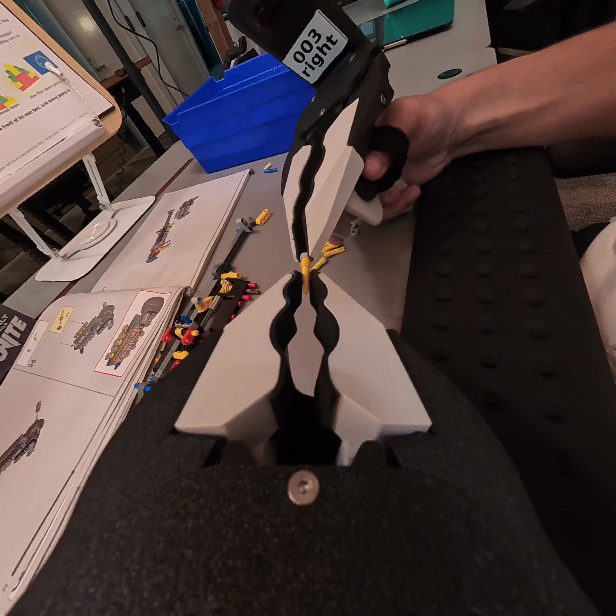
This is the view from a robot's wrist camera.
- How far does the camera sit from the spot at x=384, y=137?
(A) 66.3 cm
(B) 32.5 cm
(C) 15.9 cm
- C
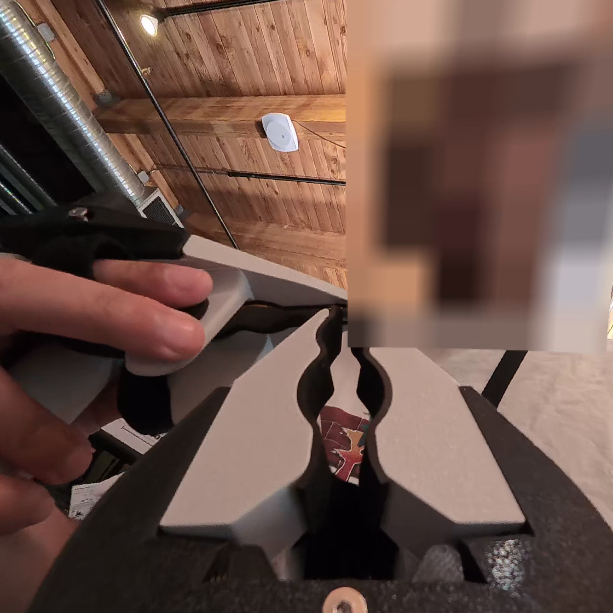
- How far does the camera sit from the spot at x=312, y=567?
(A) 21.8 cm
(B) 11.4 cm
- A
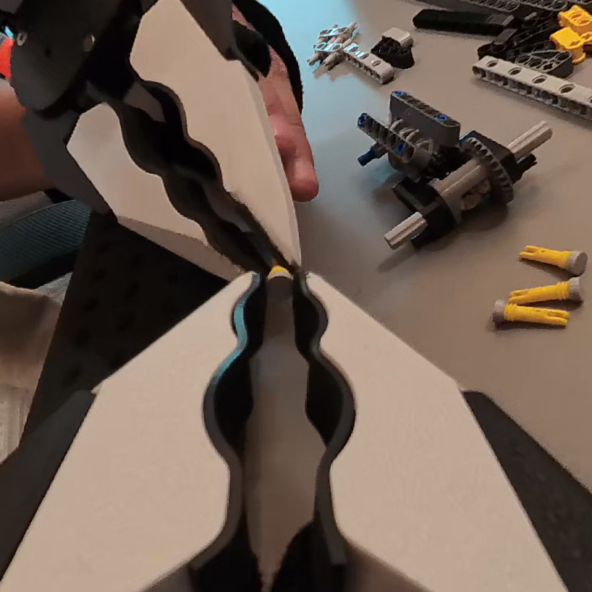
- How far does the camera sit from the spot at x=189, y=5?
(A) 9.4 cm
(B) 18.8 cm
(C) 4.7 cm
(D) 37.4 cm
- B
